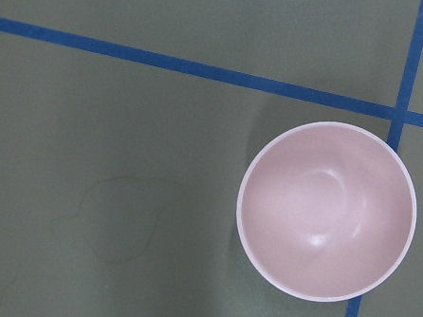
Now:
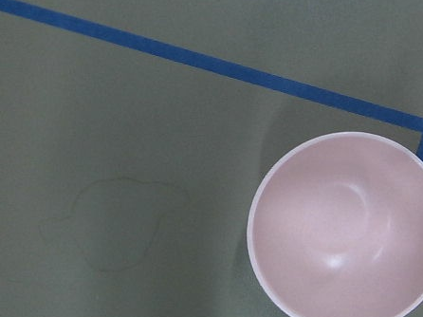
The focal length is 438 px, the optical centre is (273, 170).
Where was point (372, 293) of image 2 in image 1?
[352, 266]
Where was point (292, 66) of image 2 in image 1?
[270, 67]
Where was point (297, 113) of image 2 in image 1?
[277, 109]
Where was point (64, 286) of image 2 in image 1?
[74, 278]
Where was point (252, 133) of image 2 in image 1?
[237, 129]
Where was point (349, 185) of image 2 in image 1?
[327, 171]
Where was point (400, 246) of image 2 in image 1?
[376, 223]
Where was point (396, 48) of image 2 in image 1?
[363, 45]
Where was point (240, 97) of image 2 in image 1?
[224, 97]
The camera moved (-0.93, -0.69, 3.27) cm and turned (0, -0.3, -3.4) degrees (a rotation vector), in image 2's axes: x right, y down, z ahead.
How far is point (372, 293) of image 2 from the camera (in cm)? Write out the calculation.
Same point in image 1: (352, 266)
Lens distortion: small
With the camera's turn undone = (352, 266) rotated by (0, 0.3, 3.4) degrees = (349, 271)
Disparity in x = 349 - 372 = -23 px
Pixels from centre = 349 - 273 = 76 px
Depth = (focal length * move right - pixels from centre * move ahead) / disparity = (438 * (-0.93) - 76 * 3.27) / (-23) = (-407.34 - 248.52) / (-23) = -655.86 / (-23) = 28.5 cm
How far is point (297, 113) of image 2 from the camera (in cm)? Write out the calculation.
Same point in image 1: (277, 109)
Lens distortion: small
With the camera's turn undone = (277, 109) rotated by (0, 0.3, 3.4) degrees = (283, 109)
Disparity in x = 283 - 297 = -14 px
Pixels from centre = 283 - 273 = 10 px
Depth = (focal length * move right - pixels from centre * move ahead) / disparity = (438 * (-0.93) - 10 * 3.27) / (-14) = (-407.34 - 32.7) / (-14) = -440.04 / (-14) = 31.4 cm
